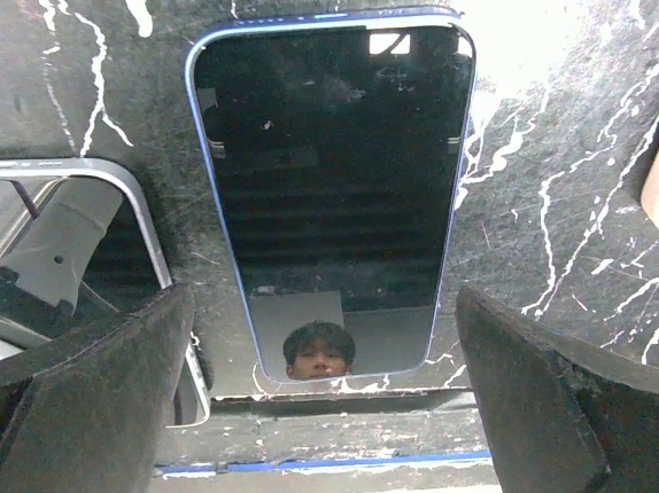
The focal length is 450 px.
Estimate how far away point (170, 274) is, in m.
0.16
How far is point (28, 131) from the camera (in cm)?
12.1
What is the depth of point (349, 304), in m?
0.18
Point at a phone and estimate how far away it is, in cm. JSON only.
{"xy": [331, 117], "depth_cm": 12.2}
